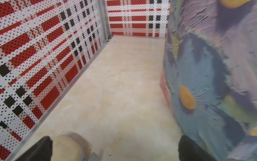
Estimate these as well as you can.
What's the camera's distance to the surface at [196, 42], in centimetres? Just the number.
15
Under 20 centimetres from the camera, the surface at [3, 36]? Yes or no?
no
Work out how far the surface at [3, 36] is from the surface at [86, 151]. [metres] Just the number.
0.29
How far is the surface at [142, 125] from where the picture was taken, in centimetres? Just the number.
31
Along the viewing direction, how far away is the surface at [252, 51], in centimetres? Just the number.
11
